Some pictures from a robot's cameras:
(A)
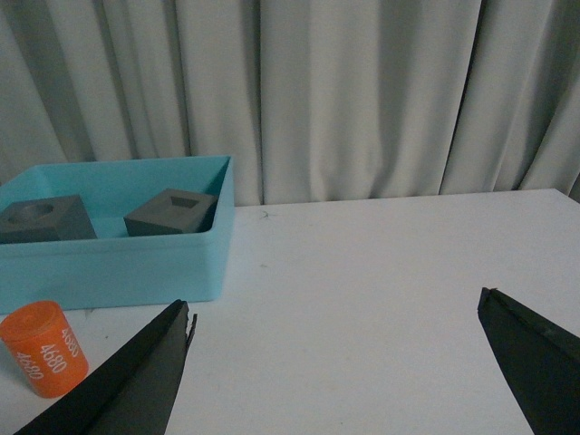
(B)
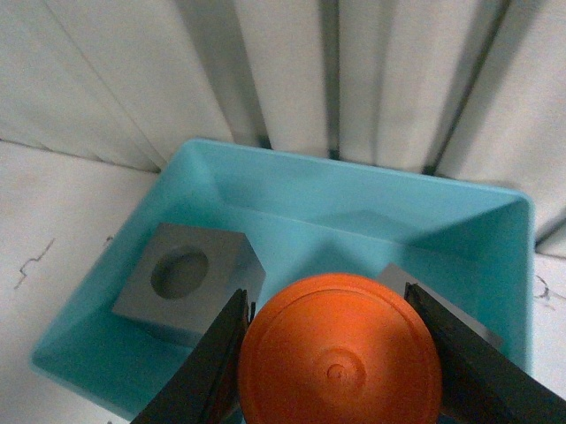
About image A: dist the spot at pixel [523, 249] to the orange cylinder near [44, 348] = 0.589 meters
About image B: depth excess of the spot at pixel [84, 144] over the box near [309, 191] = 0.130 meters
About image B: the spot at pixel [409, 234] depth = 0.349 meters
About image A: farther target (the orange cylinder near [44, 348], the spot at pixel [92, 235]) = the spot at pixel [92, 235]
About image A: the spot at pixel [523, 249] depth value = 0.515 meters
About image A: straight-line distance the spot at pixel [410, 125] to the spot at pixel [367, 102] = 0.079 meters
